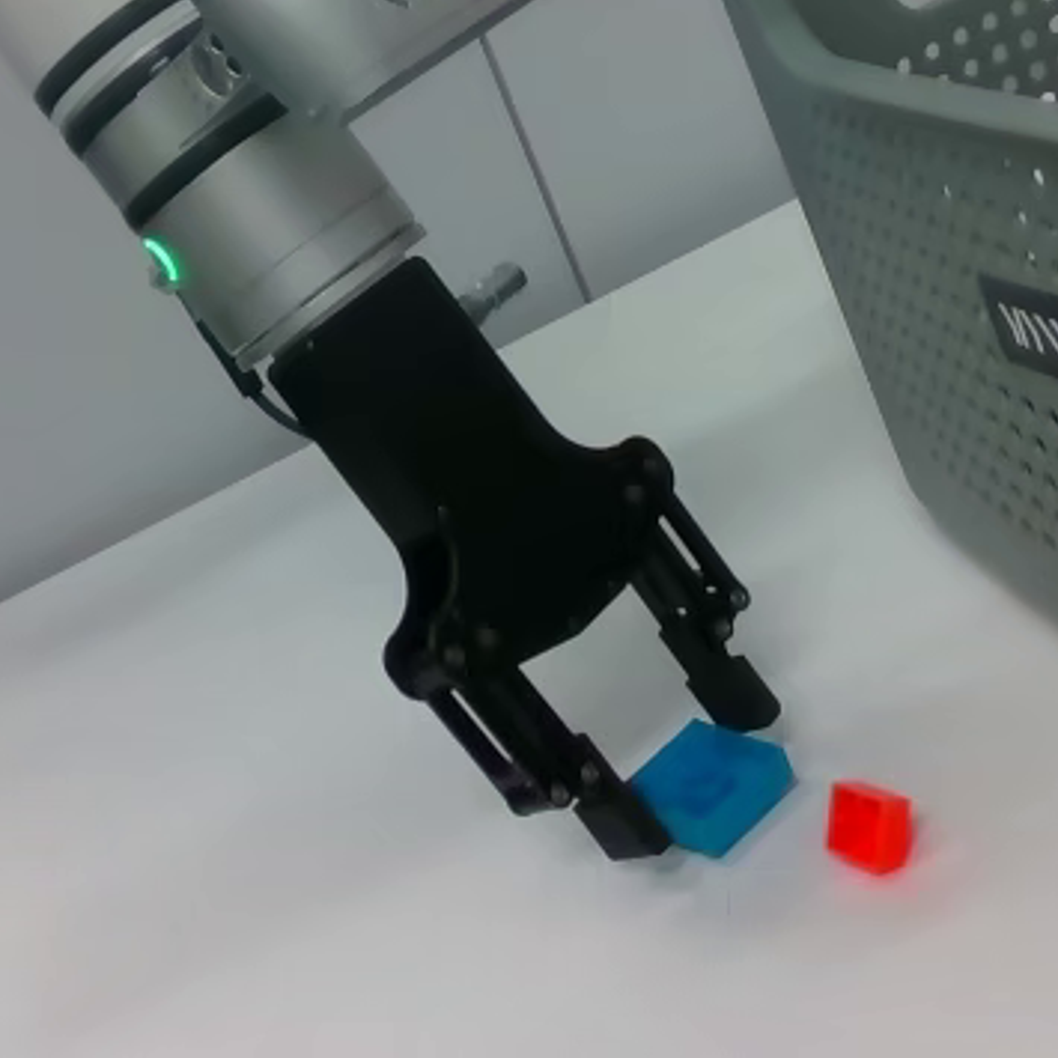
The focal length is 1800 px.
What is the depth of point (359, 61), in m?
0.371
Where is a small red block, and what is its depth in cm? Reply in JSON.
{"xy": [871, 821], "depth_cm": 41.5}
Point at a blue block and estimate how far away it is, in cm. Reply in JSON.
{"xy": [710, 782], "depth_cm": 45.3}
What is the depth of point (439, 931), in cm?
46.3
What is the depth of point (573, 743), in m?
0.439
